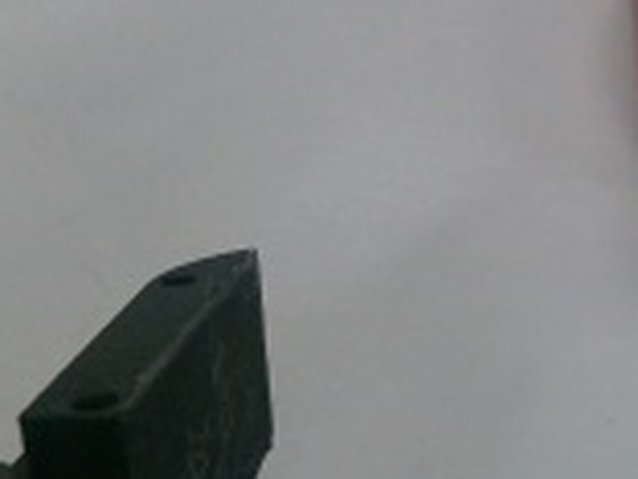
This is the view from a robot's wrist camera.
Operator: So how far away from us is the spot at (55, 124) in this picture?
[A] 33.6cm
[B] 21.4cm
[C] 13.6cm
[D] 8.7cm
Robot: B
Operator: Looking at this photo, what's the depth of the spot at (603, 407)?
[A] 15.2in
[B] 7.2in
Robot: B
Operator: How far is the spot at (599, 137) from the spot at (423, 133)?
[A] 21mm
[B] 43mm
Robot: B
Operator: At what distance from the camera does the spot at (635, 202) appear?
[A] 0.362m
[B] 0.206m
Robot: B
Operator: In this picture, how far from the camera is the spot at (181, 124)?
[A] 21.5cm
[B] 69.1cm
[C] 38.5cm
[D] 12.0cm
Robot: A
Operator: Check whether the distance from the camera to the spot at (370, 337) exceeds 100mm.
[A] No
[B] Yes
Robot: B
